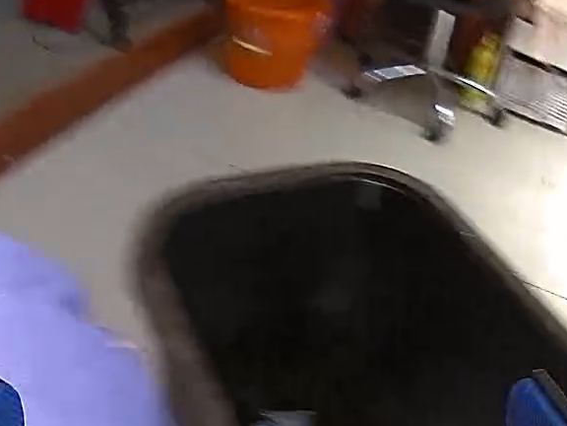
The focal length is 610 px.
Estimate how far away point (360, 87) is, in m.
1.75
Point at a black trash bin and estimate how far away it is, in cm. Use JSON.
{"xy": [339, 293], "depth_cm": 45.8}
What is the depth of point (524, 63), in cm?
172.9
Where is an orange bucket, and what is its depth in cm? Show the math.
Position in the image: (278, 21)
Endpoints: (227, 34), (323, 34)
Size in the image = 323 - 227 = 96 px
Physical size ≈ 27.3 cm
Depth = focal length × physical size / size in the image = 610 × 27.3 / 96 = 173.5 cm
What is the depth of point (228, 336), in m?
0.44
